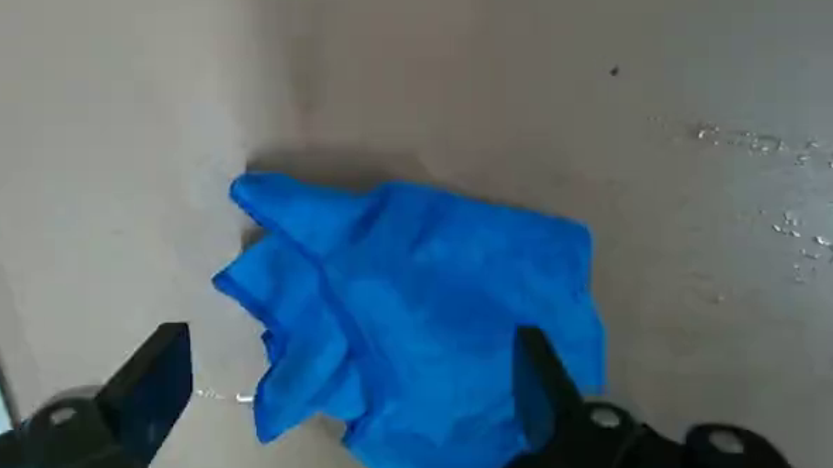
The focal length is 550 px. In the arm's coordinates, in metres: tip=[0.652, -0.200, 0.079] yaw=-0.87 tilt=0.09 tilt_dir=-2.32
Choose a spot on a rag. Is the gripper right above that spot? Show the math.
Rag: at (417, 323)
Going straight down, the gripper lands at: (363, 258)
Gap right in the image ≈ 0.021 m
Gap up in the image ≈ -0.027 m
Image right, in the arm's axes = (cos(yaw), sin(yaw)) = (cos(-0.87), sin(-0.87)) = (0.645, -0.764)
Image up, in the arm's axes = (-sin(yaw), cos(yaw)) = (0.764, 0.645)
Move = gap right · image right + gap up · image up = 0.021 · (0.645, -0.764) + (-0.027) · (0.764, 0.645) = (-0.007, -0.033) m
Target = tip + move = (0.652, -0.200) + (-0.007, -0.033) = (0.645, -0.233) m
Distance to move = √((-0.007)² + (-0.033)²) = 0.034 m
Lined up (within 0.02 m)? 0.034 ≥ 0.02, so no
